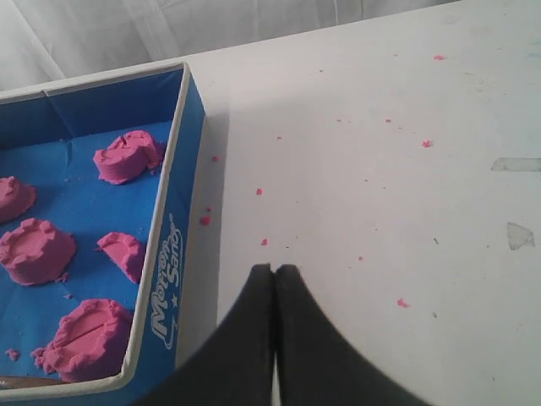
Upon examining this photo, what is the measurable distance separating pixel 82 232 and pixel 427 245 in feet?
1.245

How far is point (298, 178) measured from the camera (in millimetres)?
488

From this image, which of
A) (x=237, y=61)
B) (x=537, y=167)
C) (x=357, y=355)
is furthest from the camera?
(x=237, y=61)

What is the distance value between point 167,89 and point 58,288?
0.277 m

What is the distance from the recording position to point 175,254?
0.388m

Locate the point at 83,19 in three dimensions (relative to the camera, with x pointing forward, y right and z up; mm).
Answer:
(779, -344, 305)

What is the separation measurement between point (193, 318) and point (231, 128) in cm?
27.9

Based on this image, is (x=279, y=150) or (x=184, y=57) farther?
(x=184, y=57)

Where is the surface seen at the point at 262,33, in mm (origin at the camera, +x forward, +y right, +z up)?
(787, -12, 283)

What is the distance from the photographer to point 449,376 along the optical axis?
1.036 feet

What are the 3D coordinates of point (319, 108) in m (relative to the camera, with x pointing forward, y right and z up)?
(0.570, 0.070, 0.103)

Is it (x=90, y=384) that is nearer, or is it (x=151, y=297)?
(x=90, y=384)

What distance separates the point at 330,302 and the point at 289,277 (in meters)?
0.284

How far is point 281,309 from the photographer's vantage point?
0.091 metres

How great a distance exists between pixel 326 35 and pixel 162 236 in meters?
0.489

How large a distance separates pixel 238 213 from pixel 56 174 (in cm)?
28.0

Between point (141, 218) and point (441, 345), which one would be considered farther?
point (141, 218)

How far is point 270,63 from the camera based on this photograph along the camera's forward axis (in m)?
0.676

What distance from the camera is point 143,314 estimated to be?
30.2cm

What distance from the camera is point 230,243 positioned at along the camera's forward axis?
0.440m

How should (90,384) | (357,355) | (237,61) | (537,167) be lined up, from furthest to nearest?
(237,61) > (537,167) > (90,384) > (357,355)

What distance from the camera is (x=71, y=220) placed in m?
0.508

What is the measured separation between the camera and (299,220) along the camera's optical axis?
44.4 centimetres
